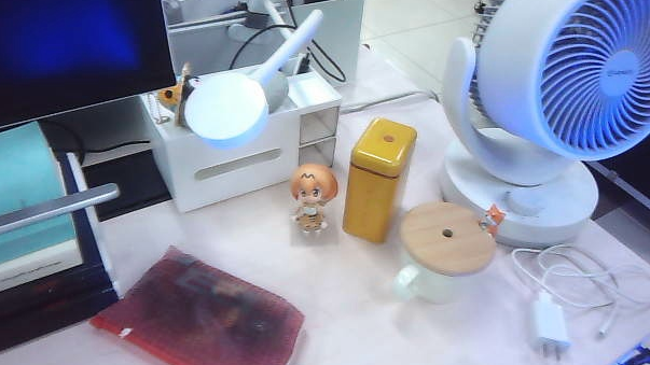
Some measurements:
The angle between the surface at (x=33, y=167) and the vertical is 89 degrees.
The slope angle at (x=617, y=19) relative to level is 65 degrees.
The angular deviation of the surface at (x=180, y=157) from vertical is 1 degree.
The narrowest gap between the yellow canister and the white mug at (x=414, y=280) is 3.2 inches.
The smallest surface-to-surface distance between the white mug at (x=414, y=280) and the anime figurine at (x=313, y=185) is 4.8 inches.
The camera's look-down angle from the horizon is 42 degrees.
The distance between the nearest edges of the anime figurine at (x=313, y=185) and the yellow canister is 0.5 inches.
